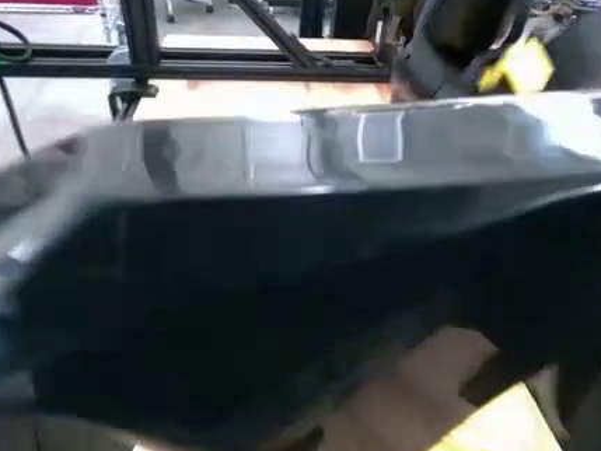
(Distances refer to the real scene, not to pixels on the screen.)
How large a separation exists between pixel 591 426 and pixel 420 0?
0.27 metres

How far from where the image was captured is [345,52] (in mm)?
706

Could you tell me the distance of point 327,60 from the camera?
2.202ft

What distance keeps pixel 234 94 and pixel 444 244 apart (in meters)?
0.60

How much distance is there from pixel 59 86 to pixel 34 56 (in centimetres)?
207.5

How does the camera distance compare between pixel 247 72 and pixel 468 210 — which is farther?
pixel 247 72

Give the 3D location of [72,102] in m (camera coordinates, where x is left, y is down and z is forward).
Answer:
(1.162, -0.624, 2.290)

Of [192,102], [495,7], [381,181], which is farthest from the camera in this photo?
[192,102]

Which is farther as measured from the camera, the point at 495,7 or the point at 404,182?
the point at 495,7

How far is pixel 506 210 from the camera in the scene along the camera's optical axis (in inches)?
2.05

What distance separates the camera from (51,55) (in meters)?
0.65

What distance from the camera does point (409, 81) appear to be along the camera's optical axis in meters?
0.30

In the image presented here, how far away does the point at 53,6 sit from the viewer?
2412 mm

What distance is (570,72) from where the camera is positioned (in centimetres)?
22.9

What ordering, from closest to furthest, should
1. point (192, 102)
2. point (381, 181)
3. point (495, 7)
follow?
point (381, 181)
point (495, 7)
point (192, 102)

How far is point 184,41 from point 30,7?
2277 mm

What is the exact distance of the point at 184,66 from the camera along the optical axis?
64.1cm

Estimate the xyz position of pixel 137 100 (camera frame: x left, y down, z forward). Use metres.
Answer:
(0.212, -0.164, 0.590)

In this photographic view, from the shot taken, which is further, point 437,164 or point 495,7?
point 495,7

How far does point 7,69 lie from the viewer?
25.05 inches

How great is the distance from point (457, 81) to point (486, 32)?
3.1 cm

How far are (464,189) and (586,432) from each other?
5.8 centimetres

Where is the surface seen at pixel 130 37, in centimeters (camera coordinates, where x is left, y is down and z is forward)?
(22.7, -25.3, 60.4)
